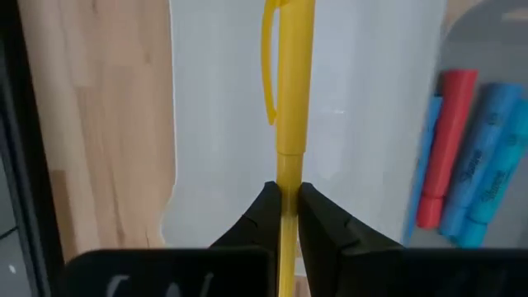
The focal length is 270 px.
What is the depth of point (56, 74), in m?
0.221
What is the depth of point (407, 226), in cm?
21.8
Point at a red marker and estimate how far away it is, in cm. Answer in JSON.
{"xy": [459, 82], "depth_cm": 18.1}
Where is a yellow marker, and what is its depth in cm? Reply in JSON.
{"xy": [295, 29], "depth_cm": 7.6}
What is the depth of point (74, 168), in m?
0.240
